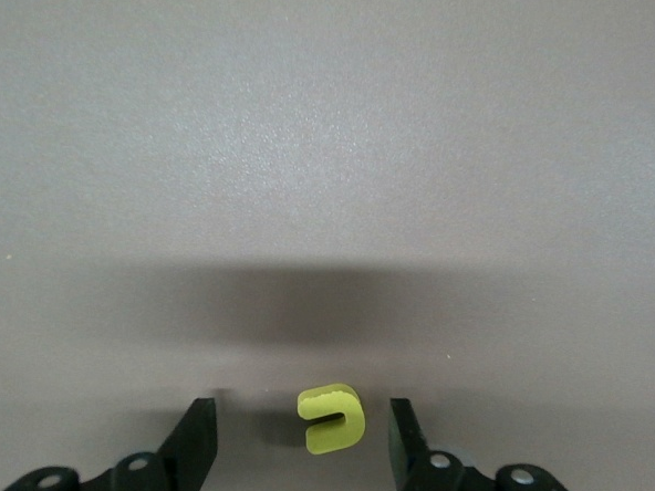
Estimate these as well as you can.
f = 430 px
- camera proximity the yellow arch located at (332, 417) vs the spot at pixel (205, 432): spot at pixel (205, 432)
- the spot at pixel (571, 16) camera range (cm): 16.3
- depth to the spot at pixel (481, 206) (cm): 16.6
- the spot at pixel (191, 438) distance from viewpoint (cm): 13.1
